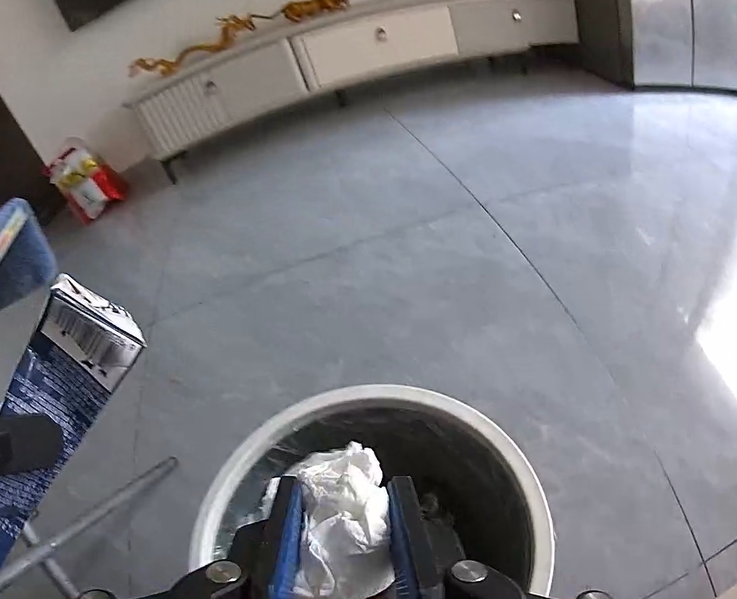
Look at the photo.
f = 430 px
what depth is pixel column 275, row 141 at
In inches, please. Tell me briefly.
The estimated depth of pixel column 275, row 141 from the camera is 59.5 inches.

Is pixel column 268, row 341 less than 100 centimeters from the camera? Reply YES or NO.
YES

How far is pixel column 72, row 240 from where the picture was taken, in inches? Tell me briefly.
The depth of pixel column 72, row 240 is 61.2 inches.

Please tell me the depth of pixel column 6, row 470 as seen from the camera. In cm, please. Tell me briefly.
From the viewpoint of this photo, pixel column 6, row 470 is 8.2 centimeters away.

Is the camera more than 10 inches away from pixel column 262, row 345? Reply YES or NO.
YES

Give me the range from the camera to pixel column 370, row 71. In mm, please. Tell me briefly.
The camera sees pixel column 370, row 71 at a depth of 1465 millimeters.

